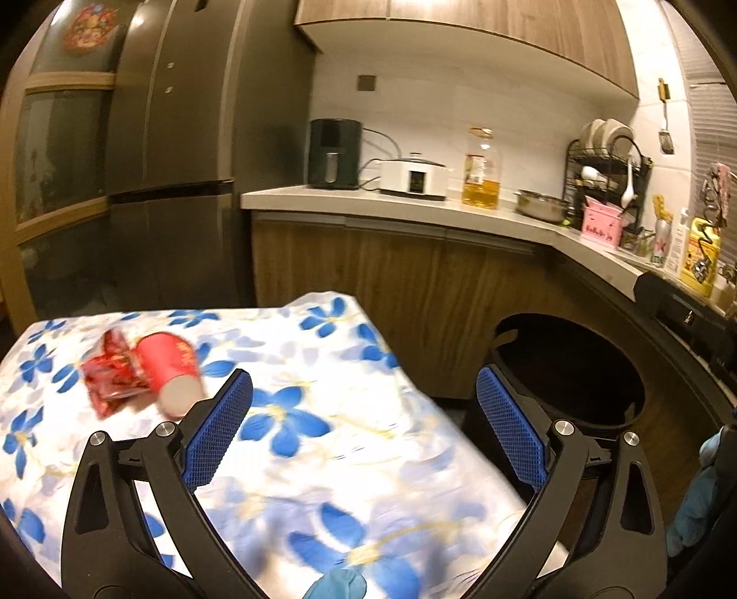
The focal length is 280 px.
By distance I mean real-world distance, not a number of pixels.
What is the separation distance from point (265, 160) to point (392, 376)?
903 millimetres

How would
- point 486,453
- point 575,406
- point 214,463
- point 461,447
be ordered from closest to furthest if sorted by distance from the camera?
point 214,463 → point 461,447 → point 486,453 → point 575,406

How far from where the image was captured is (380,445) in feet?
0.787

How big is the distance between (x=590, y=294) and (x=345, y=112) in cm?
125.4

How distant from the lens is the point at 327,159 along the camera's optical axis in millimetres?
987

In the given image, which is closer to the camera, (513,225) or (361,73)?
(513,225)

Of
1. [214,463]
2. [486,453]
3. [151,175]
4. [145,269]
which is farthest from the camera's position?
[145,269]

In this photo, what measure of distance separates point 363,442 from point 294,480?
7.9 cm

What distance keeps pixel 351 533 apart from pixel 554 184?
1552 millimetres

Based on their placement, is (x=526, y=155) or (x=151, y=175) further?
(x=526, y=155)

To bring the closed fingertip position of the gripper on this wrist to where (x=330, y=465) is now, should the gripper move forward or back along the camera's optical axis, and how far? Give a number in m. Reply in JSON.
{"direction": "forward", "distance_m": 0.080}

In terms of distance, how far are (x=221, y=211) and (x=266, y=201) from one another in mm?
147

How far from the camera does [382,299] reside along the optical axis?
88.8cm

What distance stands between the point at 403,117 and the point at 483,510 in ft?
4.560

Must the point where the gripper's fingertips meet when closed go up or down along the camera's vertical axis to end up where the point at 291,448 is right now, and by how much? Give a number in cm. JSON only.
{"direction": "down", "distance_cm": 10.4}

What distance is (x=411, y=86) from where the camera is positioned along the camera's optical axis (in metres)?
1.056

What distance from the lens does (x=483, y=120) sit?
3.488 feet

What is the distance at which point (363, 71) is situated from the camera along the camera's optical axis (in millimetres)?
1054

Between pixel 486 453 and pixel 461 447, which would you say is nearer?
pixel 461 447

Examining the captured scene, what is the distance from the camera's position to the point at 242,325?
41.0cm

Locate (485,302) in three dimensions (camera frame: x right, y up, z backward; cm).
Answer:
(38.3, -3.1, -83.8)

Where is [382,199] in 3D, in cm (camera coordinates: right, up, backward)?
(4.9, 27.5, -79.1)

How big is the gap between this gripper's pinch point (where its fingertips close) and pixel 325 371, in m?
0.230

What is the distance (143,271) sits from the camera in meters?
0.855

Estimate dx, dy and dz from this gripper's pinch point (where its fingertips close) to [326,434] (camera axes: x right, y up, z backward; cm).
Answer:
(-3.7, -10.1, -11.3)

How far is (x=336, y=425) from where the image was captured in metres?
0.258

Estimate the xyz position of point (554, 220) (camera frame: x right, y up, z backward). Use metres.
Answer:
(0.803, 0.310, -0.965)
